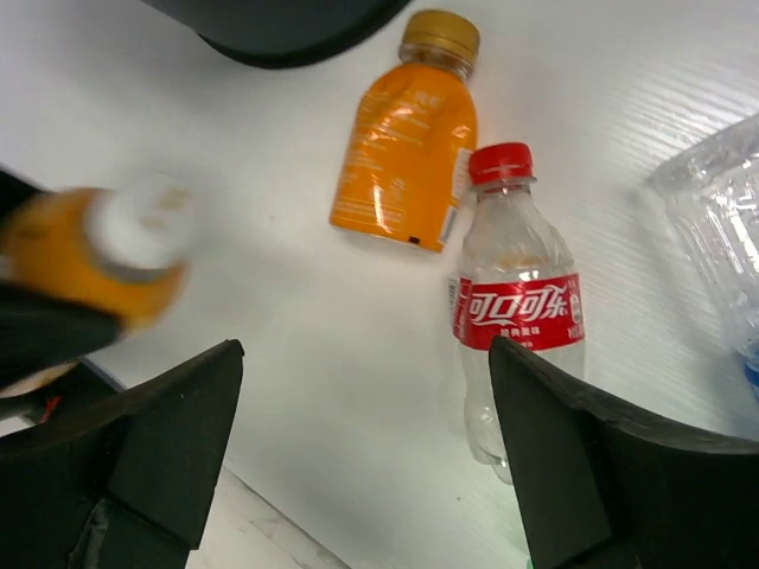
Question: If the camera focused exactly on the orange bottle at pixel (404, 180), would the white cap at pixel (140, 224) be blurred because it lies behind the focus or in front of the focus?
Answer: in front of the focus

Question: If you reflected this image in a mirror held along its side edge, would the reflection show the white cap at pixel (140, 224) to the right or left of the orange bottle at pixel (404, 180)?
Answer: right

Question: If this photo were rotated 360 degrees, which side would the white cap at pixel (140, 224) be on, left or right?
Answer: left

